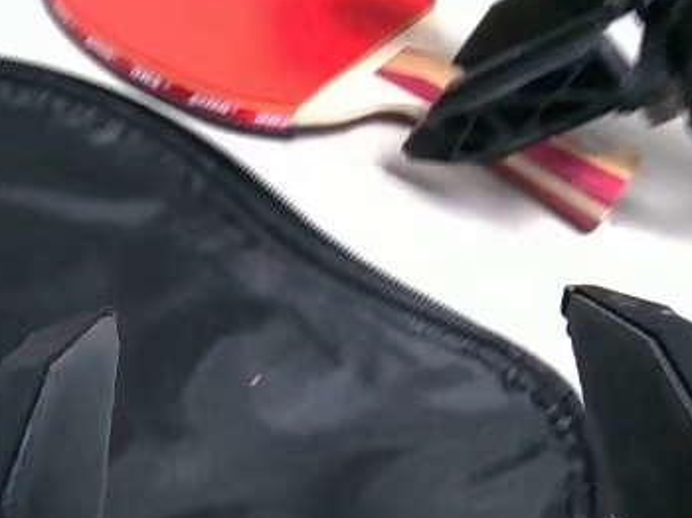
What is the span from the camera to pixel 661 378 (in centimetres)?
9.7

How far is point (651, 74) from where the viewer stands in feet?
0.909

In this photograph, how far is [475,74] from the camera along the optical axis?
28.5 cm

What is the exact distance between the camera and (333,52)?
12.79 inches

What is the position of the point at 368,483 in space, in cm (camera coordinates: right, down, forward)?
(0.5, 5.4, 18.7)

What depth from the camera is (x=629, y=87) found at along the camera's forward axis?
273mm

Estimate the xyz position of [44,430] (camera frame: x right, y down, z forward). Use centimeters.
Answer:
(-3.6, 2.0, 9.0)

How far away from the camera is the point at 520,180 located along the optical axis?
300mm

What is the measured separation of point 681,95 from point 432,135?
90 mm

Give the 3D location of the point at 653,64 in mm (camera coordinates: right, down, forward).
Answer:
(105, -66, 278)

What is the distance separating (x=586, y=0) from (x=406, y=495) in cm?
17.8

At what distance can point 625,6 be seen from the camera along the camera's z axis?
265 mm

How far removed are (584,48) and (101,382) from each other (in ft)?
0.668

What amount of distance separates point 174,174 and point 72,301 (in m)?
0.059

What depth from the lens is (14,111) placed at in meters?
0.240

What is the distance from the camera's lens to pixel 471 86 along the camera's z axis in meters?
0.280
